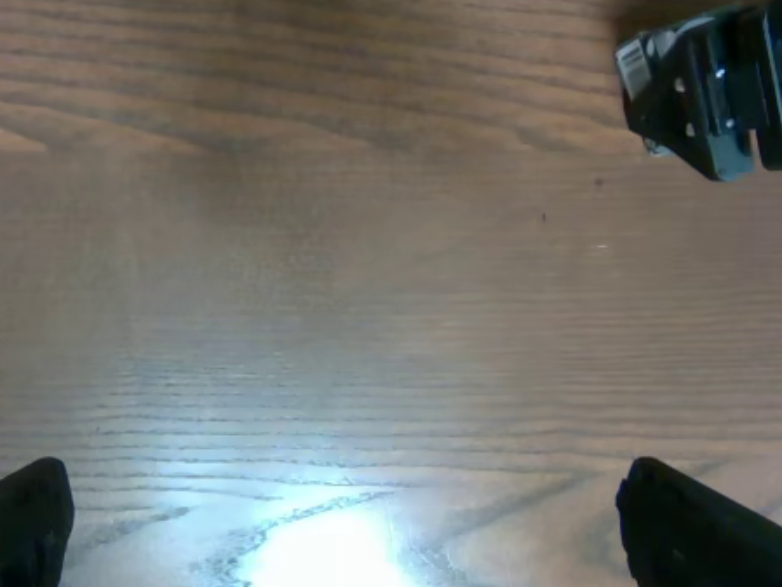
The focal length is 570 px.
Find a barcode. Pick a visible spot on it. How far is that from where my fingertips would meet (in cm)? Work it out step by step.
Where the fingertips would meet: at (337, 492), depth ≈ 9.5 cm
Barcode: at (634, 67), depth ≈ 29.7 cm
Forward = object depth - fingertip depth = 29.7 - 9.5 = 20.2 cm
Right of the fingertips ≈ 15.5 cm
Down from the fingertips ≈ -15.3 cm
Distance = sqrt(forward^2 + right^2 + down^2) = sqrt(20.2^2 + 15.5^2 + (-15.3)^2) = 29.7 cm
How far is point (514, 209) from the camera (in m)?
0.308
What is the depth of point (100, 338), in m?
0.283
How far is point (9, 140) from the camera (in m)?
0.274
